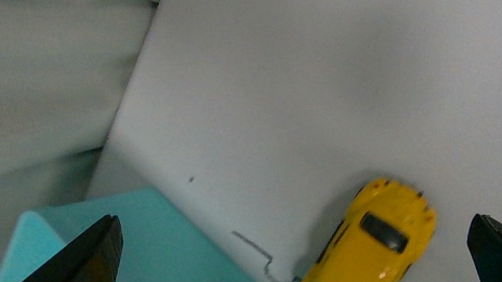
wrist-cam end effector alignment to the toy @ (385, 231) ... Right by 63 mm; down by 92 mm
the toy depth along approach from the jaw tips ... 91 mm
